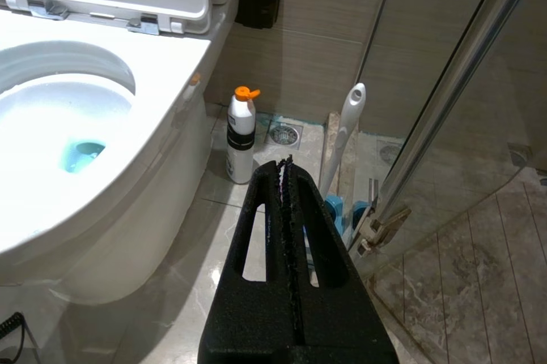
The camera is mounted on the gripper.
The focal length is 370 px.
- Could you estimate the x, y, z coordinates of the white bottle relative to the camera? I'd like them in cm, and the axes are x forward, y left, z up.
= (78.0, 0.3, 16.5)
